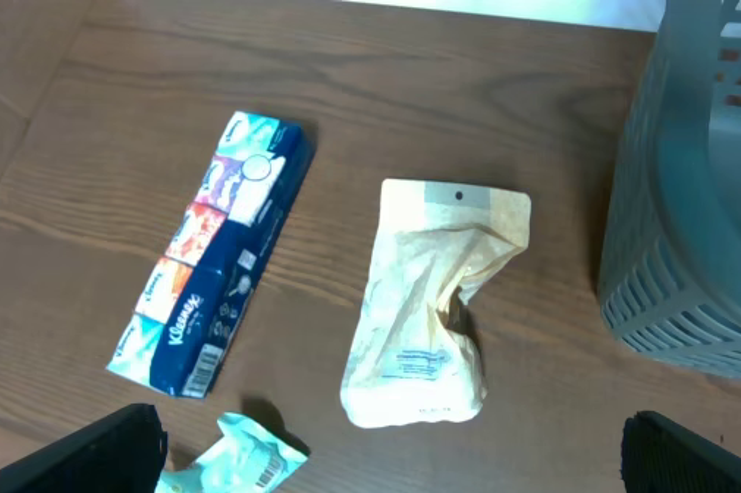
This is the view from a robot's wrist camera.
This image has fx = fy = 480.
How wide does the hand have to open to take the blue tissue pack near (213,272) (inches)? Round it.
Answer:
3 inches
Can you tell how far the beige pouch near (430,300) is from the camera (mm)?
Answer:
388 millimeters
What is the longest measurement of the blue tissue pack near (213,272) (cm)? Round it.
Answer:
27 centimeters
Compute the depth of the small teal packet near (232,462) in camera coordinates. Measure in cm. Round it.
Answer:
38 centimeters
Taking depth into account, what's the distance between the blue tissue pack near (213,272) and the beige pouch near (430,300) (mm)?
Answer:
189 millimeters
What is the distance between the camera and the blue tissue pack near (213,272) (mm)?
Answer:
412 millimeters
